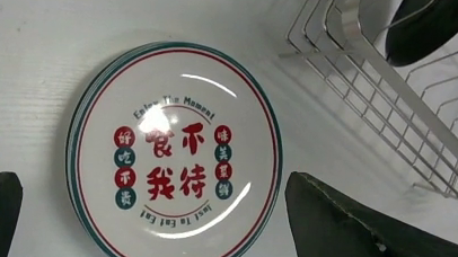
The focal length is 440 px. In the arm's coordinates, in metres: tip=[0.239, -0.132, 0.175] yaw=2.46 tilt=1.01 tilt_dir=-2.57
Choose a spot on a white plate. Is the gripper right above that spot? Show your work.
White plate: pixel (177, 160)
Spot straight below the gripper: (48, 169)
Offset right in the image ~ 0.093 m
Offset up in the image ~ 0.006 m
Image right, in the arm's axes = (cos(yaw), sin(yaw)) = (cos(2.46), sin(2.46)) = (-0.777, 0.630)
Image up, in the arm's axes = (-sin(yaw), cos(yaw)) = (-0.630, -0.777)
Move = offset right * image right + offset up * image up = 0.093 * (-0.777, 0.630) + 0.006 * (-0.630, -0.777) = (-0.076, 0.054) m
Goal = tip + move = (0.239, -0.132) + (-0.076, 0.054) = (0.163, -0.078) m
Length of the move = sqrt((-0.076)**2 + 0.054**2) = 0.093 m
Lined up (within 0.02 m)? 0.093 >= 0.02, so no
